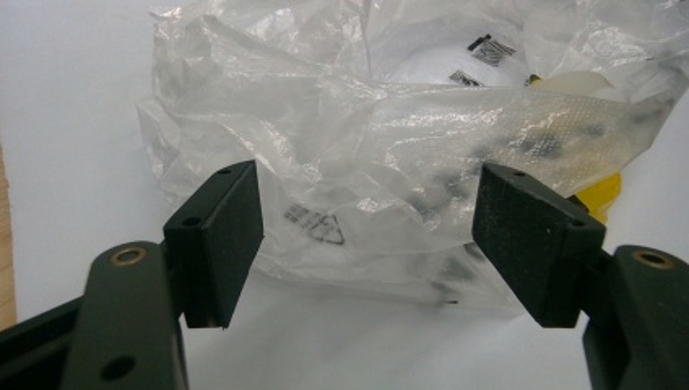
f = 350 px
Q1. Check: the point at (680, 192) nearer than 13 cm to camera? Yes or no?
A1. no

Q2. Check: the point at (280, 291) nearer than 8 cm to camera? Yes or no?
A2. no

Q3. Check: the point at (236, 358) nearer than 8 cm to camera? Yes or no?
A3. no

Q4. Check: the point at (64, 20) nearer than 10 cm to camera? Yes or no?
A4. no

Q5. Check: the point at (98, 161) nearer than 8 cm to camera? Yes or no?
A5. no

